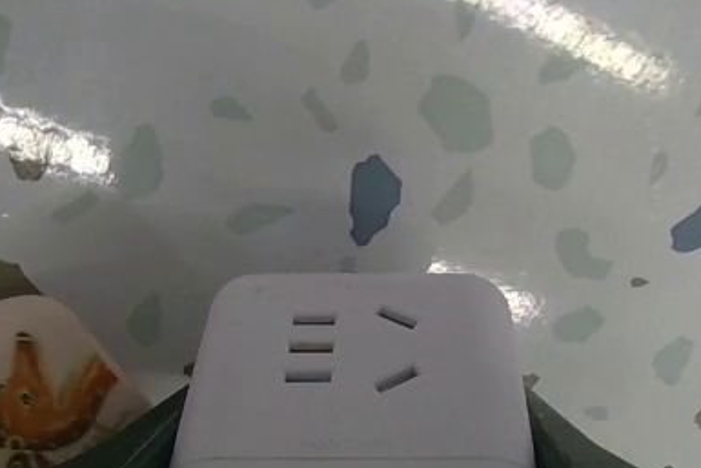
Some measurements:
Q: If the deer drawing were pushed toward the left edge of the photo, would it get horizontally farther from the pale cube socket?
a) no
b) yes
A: b) yes
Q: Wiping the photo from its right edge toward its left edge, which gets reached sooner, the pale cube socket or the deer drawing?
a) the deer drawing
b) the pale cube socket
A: b) the pale cube socket
